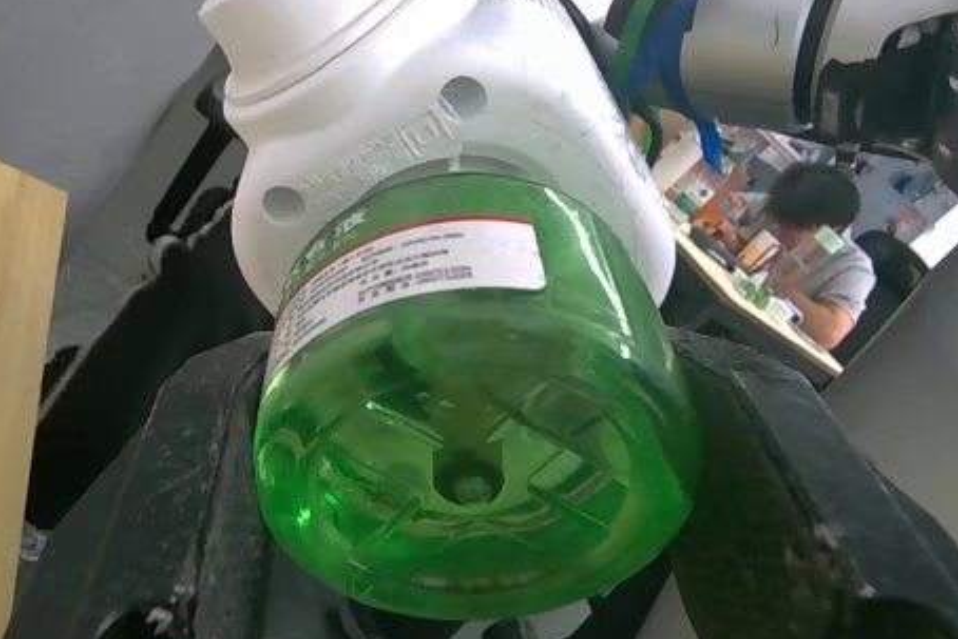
**The half-hidden green bottle — how wide is it in reality?
(A) 0.100 metres
(B) 0.061 metres
(C) 0.165 metres
(D) 0.037 metres**
(D)

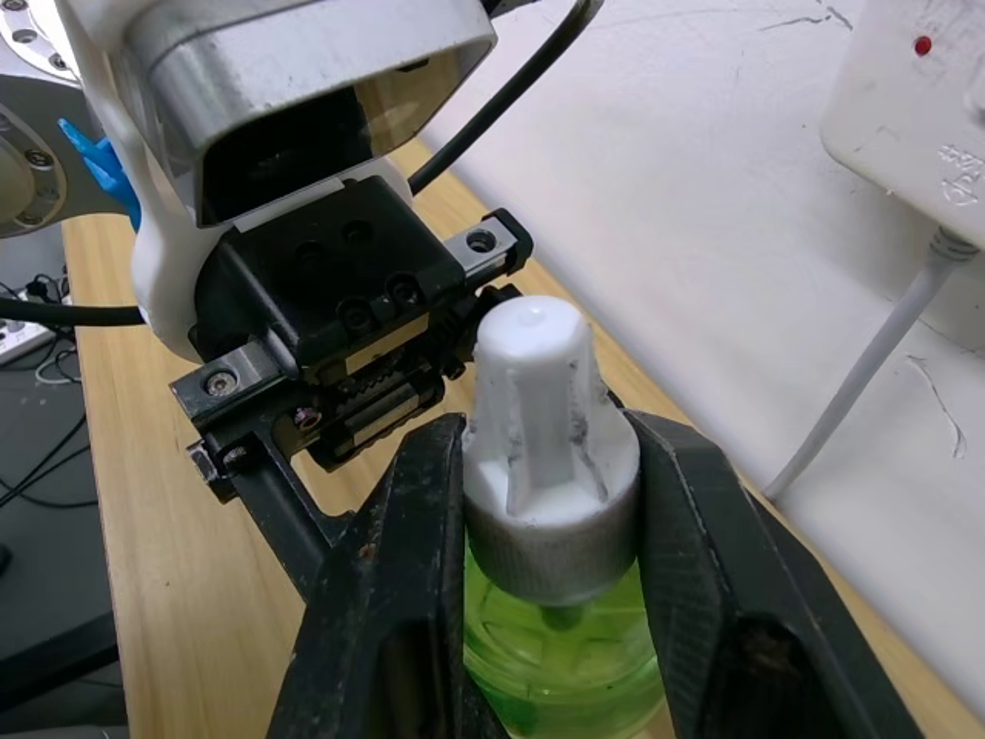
**The white cap located at [551, 450] — how wide is it in reality?
(A) 0.005 metres
(B) 0.011 metres
(C) 0.002 metres
(D) 0.024 metres**
(D)

